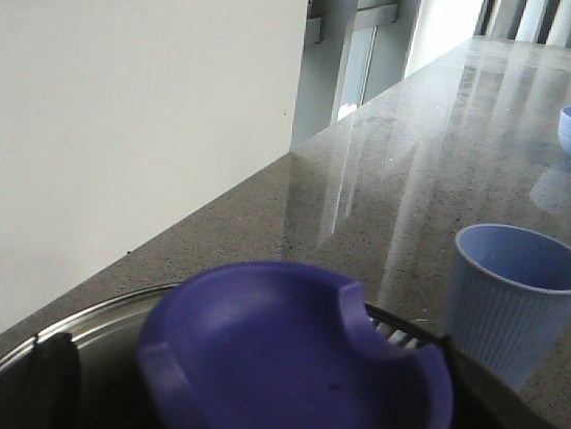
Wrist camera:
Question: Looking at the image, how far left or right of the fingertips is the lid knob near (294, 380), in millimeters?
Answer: 11 millimeters to the right

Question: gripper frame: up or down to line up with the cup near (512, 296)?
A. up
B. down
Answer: B

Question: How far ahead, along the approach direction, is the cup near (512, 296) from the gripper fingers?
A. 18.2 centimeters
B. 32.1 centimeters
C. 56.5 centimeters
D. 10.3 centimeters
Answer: A

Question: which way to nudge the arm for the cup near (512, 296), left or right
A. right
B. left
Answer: A

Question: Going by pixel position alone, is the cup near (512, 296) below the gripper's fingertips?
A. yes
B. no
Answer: B

